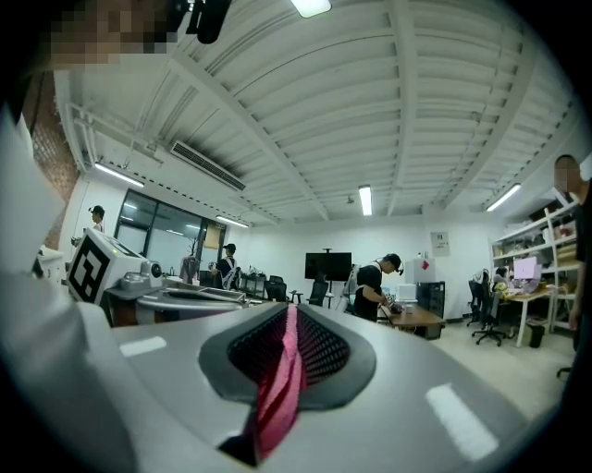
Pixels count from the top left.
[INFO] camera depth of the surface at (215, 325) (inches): 2.2
